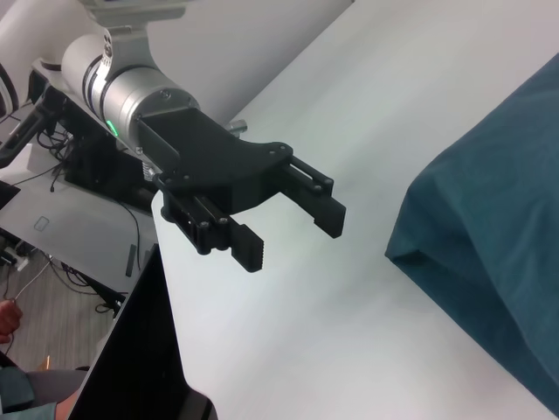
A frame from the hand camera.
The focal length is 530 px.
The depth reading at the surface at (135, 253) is 212 cm.
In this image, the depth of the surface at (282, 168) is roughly 32 cm.
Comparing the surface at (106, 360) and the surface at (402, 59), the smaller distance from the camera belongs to the surface at (402, 59).
